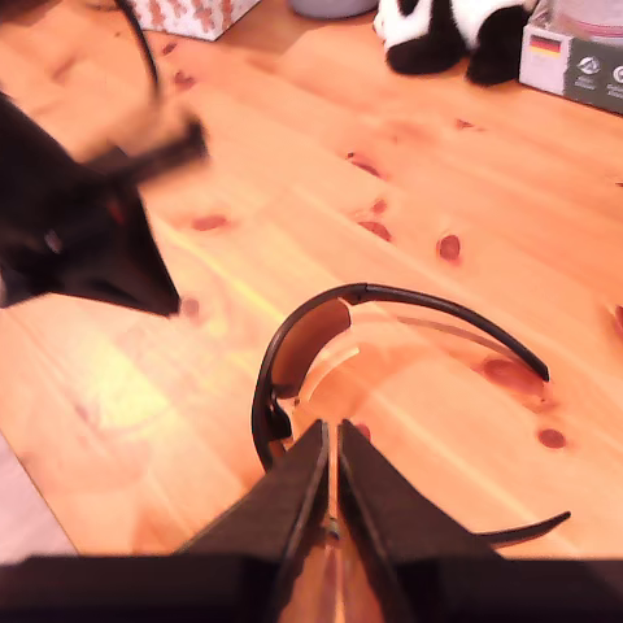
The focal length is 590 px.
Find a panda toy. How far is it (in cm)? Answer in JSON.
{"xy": [427, 35], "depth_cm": 53.7}
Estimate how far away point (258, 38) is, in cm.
64.0
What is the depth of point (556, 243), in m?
0.40
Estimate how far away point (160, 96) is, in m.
0.60
